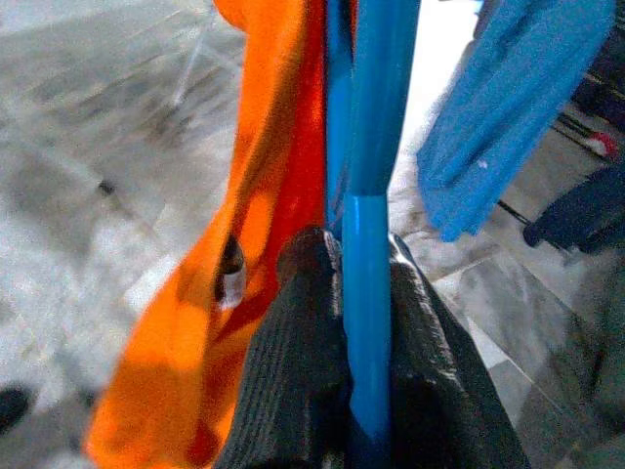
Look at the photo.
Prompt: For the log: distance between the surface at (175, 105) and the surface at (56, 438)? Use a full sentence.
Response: In the real scene, the surface at (175, 105) and the surface at (56, 438) are separated by 89.1 cm, point to point.

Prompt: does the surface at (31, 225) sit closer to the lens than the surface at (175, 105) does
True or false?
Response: True

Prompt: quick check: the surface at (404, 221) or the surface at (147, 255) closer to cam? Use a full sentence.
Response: When the surface at (404, 221) and the surface at (147, 255) are compared by distance to the camera, the closer is the surface at (147, 255).

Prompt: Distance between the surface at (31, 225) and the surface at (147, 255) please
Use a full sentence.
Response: Measured in 3D, the distance from the surface at (31, 225) to the surface at (147, 255) is 26.2 cm.

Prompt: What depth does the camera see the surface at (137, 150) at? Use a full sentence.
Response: Looking through the camera, the surface at (137, 150) is about 104.9 cm away.

